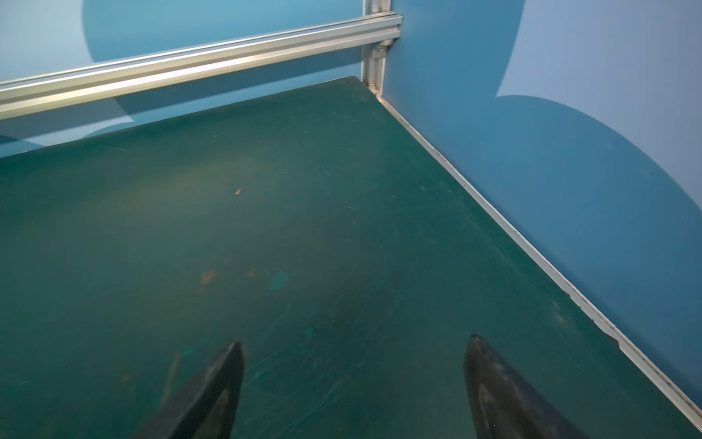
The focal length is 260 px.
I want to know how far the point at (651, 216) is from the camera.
about 8.2 in
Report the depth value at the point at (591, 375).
about 8.1 in
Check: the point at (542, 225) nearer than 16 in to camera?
yes
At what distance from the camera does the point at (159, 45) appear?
about 13.6 in
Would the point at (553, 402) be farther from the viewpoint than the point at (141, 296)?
no
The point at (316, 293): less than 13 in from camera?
yes
